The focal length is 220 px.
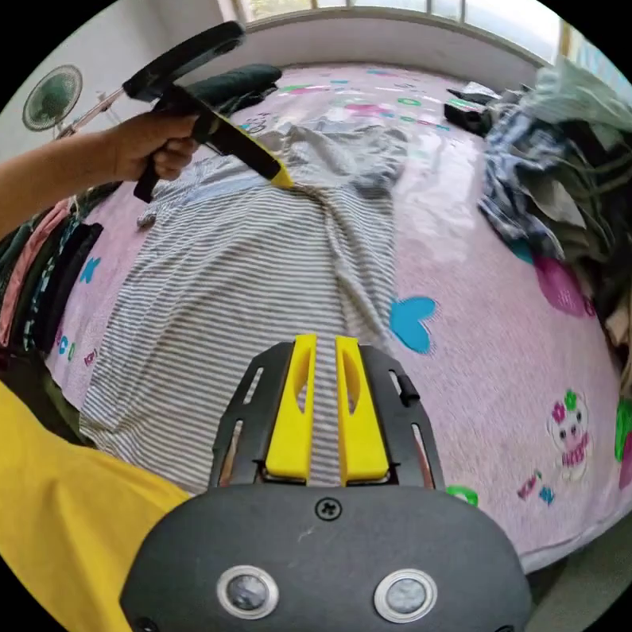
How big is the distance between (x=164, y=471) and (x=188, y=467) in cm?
3.8

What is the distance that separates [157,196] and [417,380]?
62.3 centimetres

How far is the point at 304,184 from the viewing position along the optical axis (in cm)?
31.3

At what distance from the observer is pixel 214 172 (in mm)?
387

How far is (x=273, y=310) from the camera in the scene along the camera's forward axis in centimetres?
24.6

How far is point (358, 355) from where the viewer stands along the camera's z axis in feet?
0.32

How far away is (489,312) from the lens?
224 millimetres

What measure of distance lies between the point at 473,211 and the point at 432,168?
121mm

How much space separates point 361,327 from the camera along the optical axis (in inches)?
8.94

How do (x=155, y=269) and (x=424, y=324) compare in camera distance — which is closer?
(x=424, y=324)

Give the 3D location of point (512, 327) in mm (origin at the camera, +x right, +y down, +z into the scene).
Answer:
(245, 9, 213)

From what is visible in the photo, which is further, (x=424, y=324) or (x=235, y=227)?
(x=235, y=227)

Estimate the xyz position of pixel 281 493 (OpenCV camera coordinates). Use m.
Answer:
(-0.009, 0.043, 0.043)

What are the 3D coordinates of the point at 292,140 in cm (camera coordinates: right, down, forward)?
(-5.0, -35.8, 37.7)

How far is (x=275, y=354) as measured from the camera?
0.319ft

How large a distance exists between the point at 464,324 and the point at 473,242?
0.13 metres

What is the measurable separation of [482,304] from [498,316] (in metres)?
0.03

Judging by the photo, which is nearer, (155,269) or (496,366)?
(496,366)

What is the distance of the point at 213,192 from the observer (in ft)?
1.17

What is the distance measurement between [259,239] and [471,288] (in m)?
0.28

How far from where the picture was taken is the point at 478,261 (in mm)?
250
